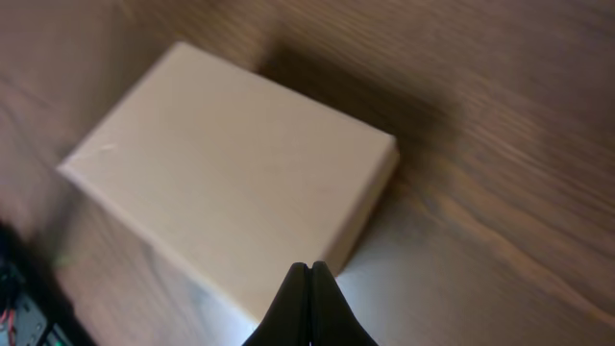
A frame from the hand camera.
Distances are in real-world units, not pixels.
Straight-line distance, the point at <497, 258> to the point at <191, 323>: 32 centimetres.
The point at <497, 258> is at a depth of 26 centimetres.
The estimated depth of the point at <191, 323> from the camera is 36 centimetres.
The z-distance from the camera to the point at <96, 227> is 42 centimetres.
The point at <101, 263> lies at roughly 41 centimetres from the camera.
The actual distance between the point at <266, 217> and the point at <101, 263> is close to 33 centimetres.
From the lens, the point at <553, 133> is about 25 centimetres away.
